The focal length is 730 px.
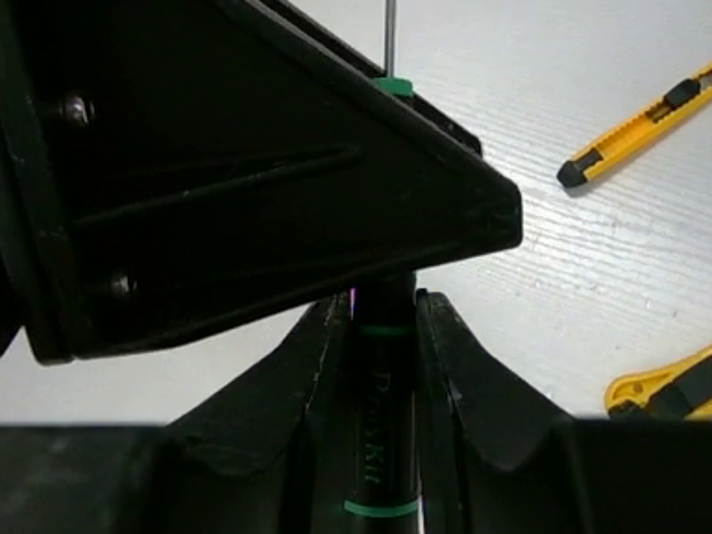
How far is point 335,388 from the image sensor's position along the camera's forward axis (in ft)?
0.340

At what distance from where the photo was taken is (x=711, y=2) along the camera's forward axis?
0.340m

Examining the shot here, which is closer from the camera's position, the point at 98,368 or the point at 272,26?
the point at 272,26

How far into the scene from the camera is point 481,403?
0.087 m

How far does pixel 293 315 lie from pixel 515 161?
0.461 feet

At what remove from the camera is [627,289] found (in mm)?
321

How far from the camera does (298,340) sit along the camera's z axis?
0.369 ft

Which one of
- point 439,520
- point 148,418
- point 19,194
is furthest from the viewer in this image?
point 148,418

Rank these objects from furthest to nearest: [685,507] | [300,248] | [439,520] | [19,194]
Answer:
[300,248], [19,194], [439,520], [685,507]

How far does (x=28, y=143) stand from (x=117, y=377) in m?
0.348

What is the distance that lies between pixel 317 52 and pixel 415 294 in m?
0.051

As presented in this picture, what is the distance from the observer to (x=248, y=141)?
4.63 inches

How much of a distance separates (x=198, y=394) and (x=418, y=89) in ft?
0.672

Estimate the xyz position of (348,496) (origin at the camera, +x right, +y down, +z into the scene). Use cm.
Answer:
(-0.1, 4.4, 14.4)

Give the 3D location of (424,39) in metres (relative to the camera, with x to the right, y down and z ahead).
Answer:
(0.039, -0.130, 0.407)

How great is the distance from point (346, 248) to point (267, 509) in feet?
0.251

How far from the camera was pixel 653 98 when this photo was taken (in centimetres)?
33.8

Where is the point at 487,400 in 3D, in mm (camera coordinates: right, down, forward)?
(16, 16, 88)

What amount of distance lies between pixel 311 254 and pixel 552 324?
0.227 metres

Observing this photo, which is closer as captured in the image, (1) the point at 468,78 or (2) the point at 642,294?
(2) the point at 642,294

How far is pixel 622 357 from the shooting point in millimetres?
314

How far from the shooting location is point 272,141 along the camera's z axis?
11.9 centimetres

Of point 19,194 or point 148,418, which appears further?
point 148,418
